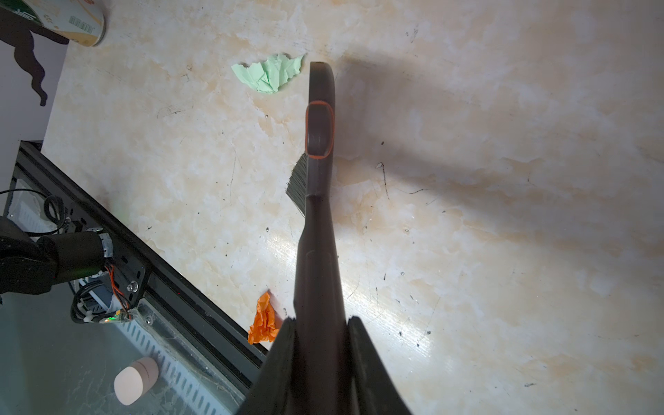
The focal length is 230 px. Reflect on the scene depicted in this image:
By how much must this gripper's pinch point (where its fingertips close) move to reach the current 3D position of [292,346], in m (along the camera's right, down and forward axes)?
(-0.009, -0.004, -0.017)

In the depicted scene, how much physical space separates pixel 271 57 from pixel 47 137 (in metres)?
0.48

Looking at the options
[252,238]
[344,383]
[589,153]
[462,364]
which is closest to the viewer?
[344,383]

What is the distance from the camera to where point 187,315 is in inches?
12.26

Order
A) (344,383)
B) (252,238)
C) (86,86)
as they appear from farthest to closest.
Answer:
(86,86) > (252,238) > (344,383)

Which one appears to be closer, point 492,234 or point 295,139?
point 492,234

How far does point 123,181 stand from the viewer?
358 mm

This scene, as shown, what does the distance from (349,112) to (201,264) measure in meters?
0.26

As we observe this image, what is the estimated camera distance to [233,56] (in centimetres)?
29.2

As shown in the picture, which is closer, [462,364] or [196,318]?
[462,364]

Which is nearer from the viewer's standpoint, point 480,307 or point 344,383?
point 344,383

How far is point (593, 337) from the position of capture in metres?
0.18

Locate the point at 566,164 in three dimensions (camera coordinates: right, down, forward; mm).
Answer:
(195, -24, 185)

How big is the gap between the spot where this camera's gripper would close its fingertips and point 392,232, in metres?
0.15

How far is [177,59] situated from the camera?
1.060ft

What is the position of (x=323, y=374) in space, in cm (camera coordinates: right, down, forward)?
(0.0, 4.9, 6.9)

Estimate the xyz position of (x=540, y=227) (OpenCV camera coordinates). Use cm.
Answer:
(17.8, 2.4, 19.0)

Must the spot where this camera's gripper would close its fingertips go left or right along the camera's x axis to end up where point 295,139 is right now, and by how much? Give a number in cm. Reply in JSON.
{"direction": "left", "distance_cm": 2.9}

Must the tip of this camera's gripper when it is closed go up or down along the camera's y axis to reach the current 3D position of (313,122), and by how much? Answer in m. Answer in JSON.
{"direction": "up", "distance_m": 0.099}

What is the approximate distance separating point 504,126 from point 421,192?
0.08 m

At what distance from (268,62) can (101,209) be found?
356 mm

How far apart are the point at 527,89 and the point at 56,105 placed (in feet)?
2.27

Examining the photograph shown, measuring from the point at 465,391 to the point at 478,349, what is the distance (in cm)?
3.8

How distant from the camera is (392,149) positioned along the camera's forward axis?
0.749ft

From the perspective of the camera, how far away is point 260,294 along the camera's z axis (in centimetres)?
27.6

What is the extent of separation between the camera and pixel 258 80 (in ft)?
0.90

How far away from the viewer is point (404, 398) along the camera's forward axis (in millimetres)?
223
